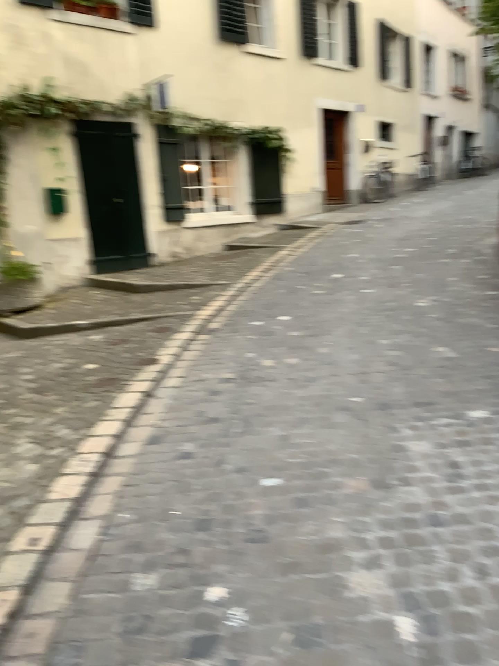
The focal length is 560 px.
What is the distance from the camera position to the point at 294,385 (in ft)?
12.2

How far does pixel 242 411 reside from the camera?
340cm

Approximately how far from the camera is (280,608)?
1793 millimetres

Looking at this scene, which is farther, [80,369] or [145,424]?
[80,369]

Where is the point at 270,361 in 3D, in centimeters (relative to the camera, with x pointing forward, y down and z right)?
(421, 23, 15)

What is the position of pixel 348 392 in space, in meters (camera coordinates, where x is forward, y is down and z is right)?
(3.47, 0.38, 0.61)

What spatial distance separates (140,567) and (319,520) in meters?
0.71

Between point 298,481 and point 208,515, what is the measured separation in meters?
0.45

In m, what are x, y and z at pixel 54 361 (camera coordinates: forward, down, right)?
(4.72, 0.26, -1.66)

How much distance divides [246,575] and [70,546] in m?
0.76

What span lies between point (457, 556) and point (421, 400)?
4.53ft

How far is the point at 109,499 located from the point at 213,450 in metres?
0.61

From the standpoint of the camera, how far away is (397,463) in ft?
8.50

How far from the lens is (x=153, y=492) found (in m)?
2.59

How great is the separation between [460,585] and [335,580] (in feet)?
1.32

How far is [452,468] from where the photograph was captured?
2.50 m

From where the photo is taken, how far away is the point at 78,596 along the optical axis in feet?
6.42

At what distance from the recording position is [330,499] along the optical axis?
2363 mm

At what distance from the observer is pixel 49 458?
3.00 m
